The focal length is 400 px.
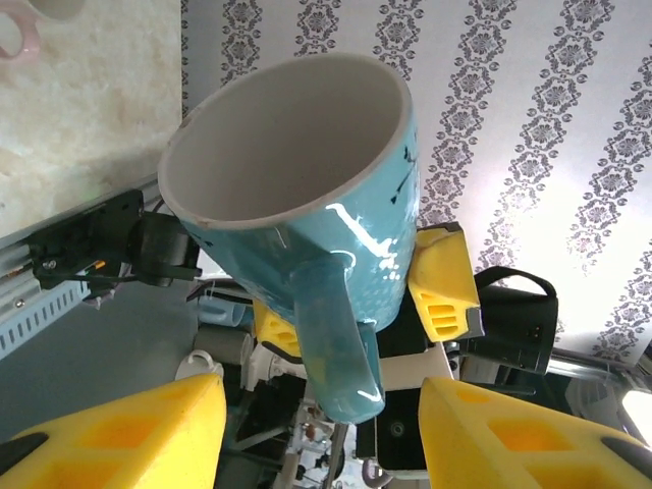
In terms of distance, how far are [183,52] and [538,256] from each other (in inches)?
29.81

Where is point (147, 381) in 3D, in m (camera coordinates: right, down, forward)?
(-0.327, 0.254, 0.756)

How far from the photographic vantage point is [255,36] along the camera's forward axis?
690 mm

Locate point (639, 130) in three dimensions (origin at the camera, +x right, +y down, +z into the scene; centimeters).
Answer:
(51.3, -18.7, 63.5)

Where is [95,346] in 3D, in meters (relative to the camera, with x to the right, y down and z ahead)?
(-0.328, 0.145, 0.581)

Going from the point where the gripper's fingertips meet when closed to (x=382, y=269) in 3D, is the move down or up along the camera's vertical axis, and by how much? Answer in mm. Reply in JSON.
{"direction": "up", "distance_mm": 28}

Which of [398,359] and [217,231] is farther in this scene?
[398,359]

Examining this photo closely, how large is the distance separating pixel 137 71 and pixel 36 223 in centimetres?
25.2

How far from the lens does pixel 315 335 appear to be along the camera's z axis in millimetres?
99

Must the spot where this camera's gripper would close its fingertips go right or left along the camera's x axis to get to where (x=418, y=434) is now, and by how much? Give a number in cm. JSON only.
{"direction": "right", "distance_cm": 5.1}

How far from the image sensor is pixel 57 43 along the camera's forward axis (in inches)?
16.39

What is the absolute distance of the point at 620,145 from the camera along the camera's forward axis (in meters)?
0.648

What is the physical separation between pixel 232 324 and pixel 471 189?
0.602m

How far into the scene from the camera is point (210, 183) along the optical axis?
137mm

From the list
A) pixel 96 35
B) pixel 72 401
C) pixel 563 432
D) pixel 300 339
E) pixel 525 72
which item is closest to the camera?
pixel 563 432

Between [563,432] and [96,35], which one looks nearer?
[563,432]

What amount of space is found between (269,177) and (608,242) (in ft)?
2.559

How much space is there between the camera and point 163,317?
771mm

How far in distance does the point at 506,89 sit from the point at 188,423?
72.7 cm

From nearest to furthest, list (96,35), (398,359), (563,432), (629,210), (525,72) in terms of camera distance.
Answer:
1. (563,432)
2. (398,359)
3. (96,35)
4. (525,72)
5. (629,210)

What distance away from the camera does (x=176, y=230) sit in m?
0.481

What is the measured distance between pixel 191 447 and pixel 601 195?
2.652 feet

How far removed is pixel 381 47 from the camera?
0.660 meters

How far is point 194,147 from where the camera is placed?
13.3cm

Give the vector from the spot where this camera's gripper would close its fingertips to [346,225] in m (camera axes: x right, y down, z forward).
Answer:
(0.006, -0.040, 0.008)

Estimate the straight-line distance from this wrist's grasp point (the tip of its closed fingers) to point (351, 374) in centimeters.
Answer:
0.8

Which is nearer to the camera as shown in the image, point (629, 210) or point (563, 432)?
point (563, 432)
